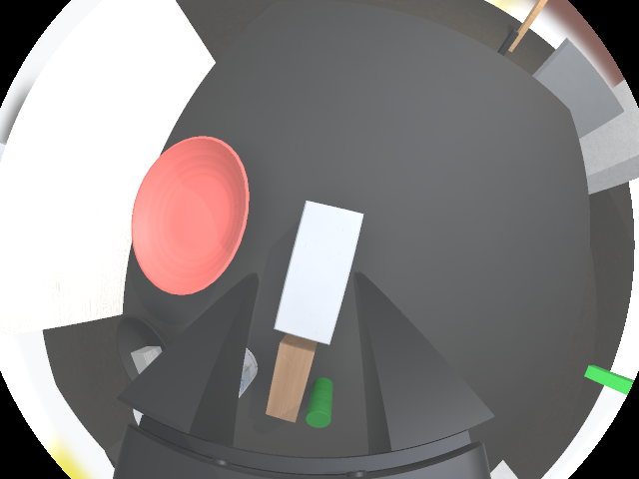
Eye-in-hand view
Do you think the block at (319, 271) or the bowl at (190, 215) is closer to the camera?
the block
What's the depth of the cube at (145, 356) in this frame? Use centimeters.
approx. 17.3 centimeters
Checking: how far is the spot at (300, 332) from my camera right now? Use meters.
approx. 0.166 meters
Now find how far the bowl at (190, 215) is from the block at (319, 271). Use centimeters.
approx. 16.3 centimeters
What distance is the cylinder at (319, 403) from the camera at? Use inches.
approx. 5.7 inches
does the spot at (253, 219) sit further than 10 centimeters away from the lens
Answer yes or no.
yes
